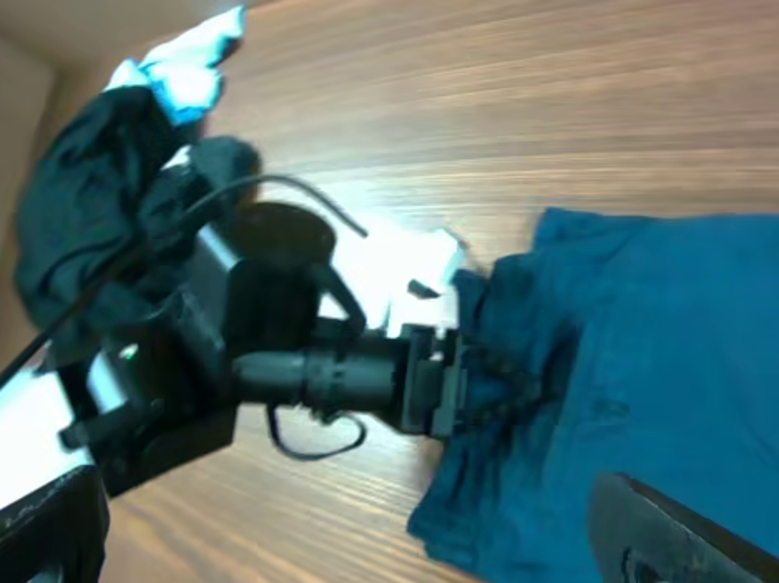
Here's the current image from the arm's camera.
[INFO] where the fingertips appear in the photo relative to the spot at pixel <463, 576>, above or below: above
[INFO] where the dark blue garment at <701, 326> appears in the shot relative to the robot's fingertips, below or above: above
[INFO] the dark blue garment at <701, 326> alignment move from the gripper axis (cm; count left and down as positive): -21.5, 8.6
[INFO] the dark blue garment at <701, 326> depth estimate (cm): 33.8
